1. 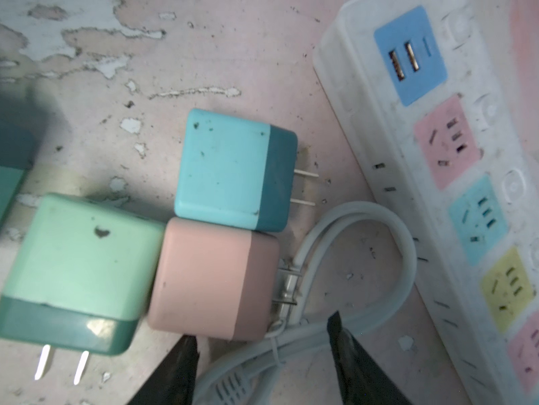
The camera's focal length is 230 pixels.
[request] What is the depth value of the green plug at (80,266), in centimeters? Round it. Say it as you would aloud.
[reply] seven centimetres
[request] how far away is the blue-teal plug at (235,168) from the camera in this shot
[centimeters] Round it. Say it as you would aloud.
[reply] nine centimetres
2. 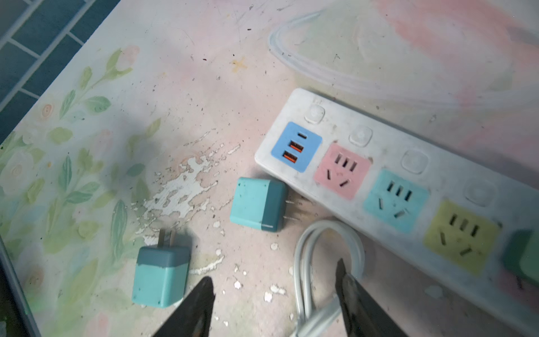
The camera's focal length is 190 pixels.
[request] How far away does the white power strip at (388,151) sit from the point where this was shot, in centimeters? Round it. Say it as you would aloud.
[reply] fifteen centimetres
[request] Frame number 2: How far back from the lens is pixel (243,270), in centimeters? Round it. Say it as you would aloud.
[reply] eighteen centimetres
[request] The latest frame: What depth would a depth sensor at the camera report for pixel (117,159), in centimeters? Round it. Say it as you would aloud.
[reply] twenty-five centimetres
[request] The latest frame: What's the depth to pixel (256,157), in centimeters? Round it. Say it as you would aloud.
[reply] seventeen centimetres
